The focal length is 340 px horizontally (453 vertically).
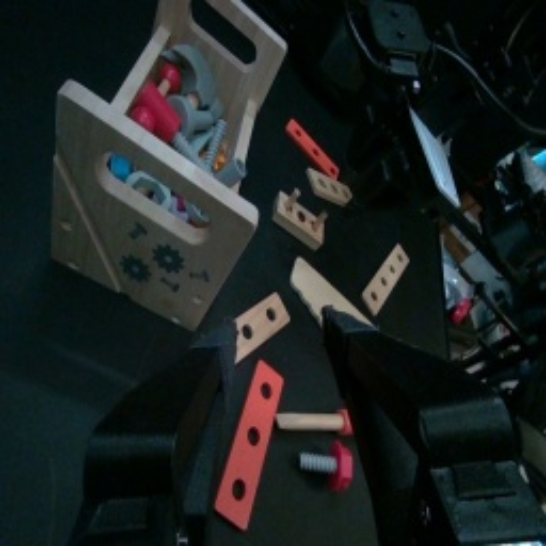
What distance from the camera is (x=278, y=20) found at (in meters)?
0.65

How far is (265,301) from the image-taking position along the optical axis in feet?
1.18

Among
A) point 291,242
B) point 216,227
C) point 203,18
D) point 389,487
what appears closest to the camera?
point 389,487

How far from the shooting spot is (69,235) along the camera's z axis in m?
0.24

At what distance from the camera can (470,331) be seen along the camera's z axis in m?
1.09

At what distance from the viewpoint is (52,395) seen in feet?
0.76

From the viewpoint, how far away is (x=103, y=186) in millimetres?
210

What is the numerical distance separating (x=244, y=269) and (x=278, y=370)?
0.294 feet

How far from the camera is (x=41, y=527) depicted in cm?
20.5

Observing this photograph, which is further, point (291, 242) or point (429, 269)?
point (429, 269)

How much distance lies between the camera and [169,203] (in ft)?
0.91

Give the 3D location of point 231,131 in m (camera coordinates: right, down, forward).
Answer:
(-0.048, -0.124, 0.382)

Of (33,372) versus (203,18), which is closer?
(33,372)

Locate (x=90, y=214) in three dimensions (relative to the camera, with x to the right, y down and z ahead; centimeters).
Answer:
(-12.4, -3.1, 22.6)

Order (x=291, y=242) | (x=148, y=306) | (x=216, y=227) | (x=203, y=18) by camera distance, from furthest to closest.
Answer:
(x=203, y=18)
(x=291, y=242)
(x=148, y=306)
(x=216, y=227)

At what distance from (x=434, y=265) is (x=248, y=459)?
0.49 meters

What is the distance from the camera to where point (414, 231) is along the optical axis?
0.63 meters

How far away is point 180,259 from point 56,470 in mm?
132

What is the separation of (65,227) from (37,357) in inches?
2.83

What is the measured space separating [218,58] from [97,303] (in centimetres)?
21.9

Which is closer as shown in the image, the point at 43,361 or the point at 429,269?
the point at 43,361

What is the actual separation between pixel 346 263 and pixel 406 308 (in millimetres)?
125

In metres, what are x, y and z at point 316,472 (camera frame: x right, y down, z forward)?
(0.041, 0.142, 0.319)
